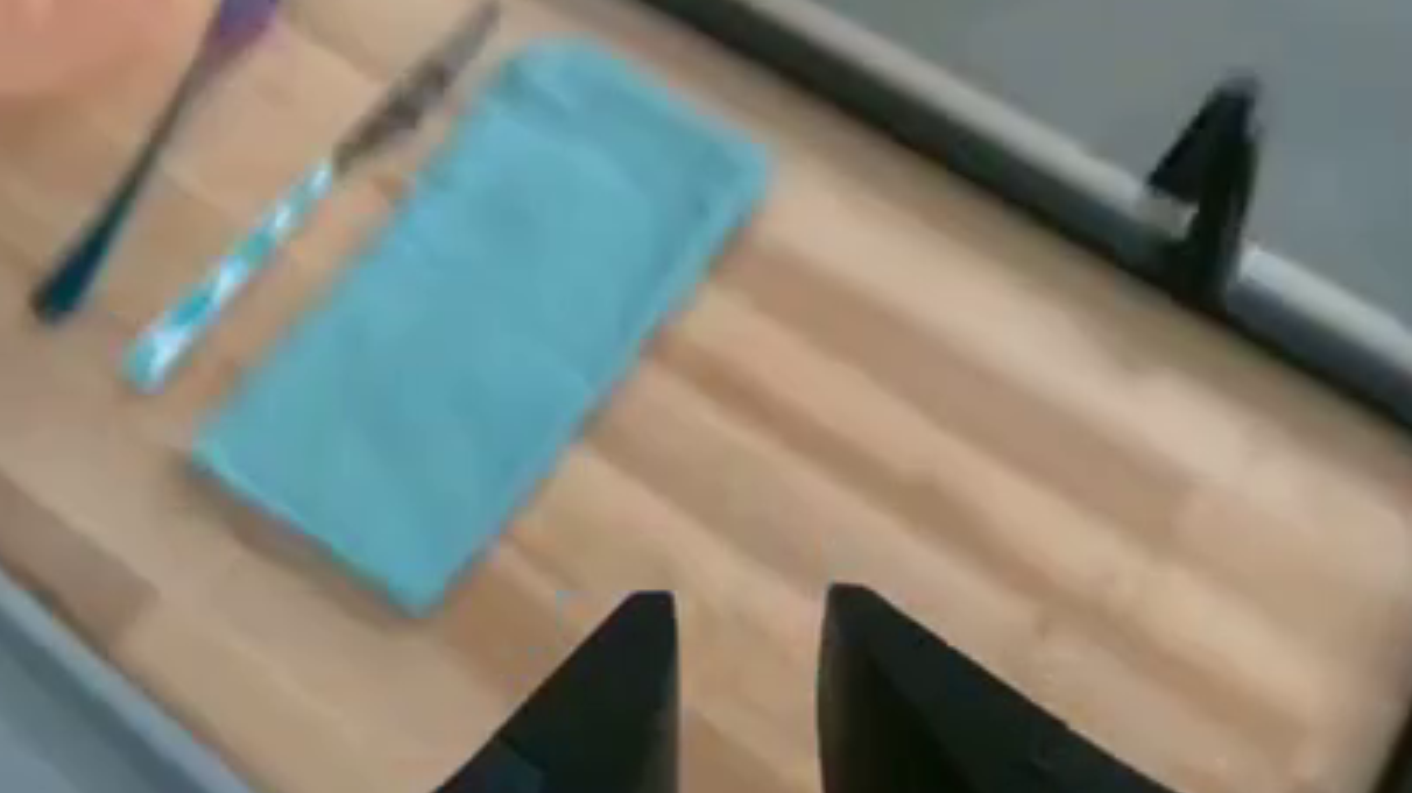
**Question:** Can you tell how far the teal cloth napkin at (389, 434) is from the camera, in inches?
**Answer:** 17.0 inches

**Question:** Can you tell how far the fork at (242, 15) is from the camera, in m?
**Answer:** 0.506 meters

